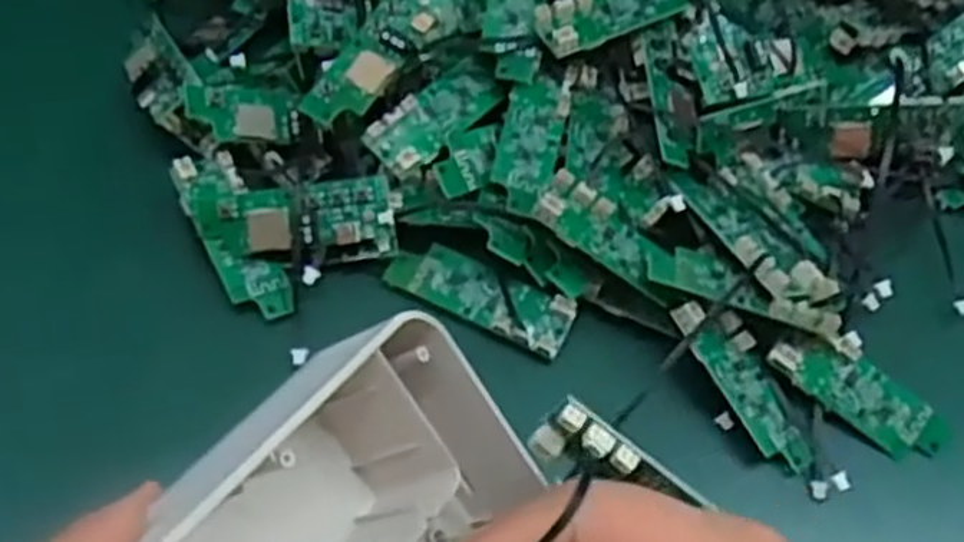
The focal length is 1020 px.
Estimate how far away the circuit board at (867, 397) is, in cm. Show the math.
Opposite edges: (781, 341), (934, 452)
Actual size ≈ 6.8 cm
Size in the image = sqrt((934 - 781)^2 + (452 - 341)^2) = 189 px
Depth = focal length * actual size / size in the image = 1020 * 6.8 / 189 = 36.7 cm
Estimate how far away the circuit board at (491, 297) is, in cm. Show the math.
Opposite edges: (397, 255), (567, 336)
Actual size ≈ 7.0 cm
Size in the image = sqrt((567 - 397)^2 + (336 - 255)^2) = 188 px
Depth = focal length * actual size / size in the image = 1020 * 7.0 / 188 = 38.0 cm
